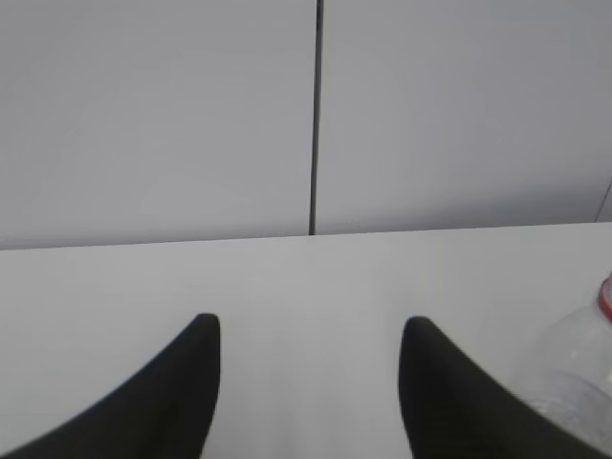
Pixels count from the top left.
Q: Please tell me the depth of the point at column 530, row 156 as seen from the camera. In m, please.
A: 0.586 m
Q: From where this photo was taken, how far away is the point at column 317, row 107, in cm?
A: 50.6 cm
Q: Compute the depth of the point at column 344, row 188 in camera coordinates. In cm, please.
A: 57.0 cm
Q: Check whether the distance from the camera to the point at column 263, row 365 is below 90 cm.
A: Yes
